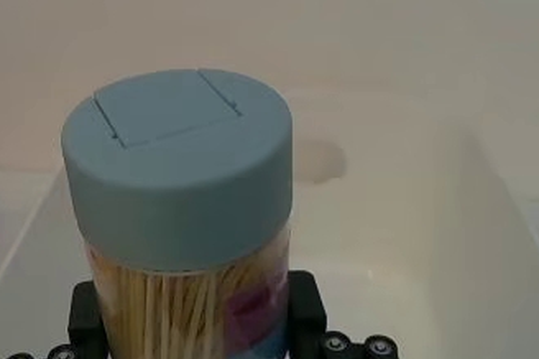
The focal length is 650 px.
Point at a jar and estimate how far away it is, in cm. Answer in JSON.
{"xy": [176, 155], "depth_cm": 11.4}
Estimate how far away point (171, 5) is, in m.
0.417
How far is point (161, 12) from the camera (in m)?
0.421
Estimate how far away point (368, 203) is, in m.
0.360
